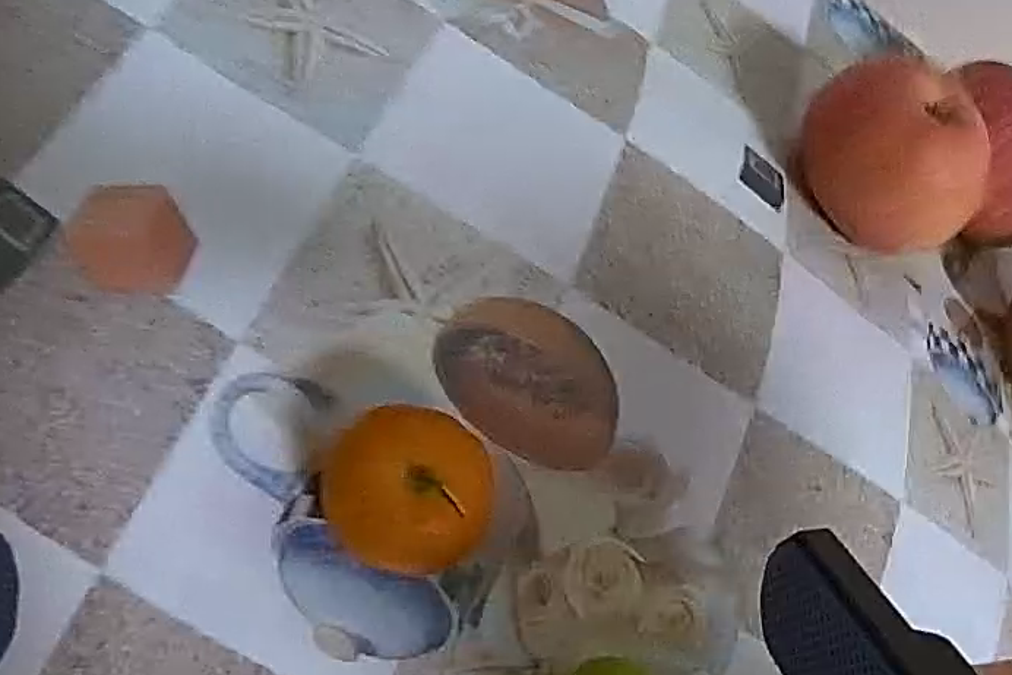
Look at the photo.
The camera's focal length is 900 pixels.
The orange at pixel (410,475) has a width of 3.6 cm.
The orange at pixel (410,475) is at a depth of 17.9 cm.
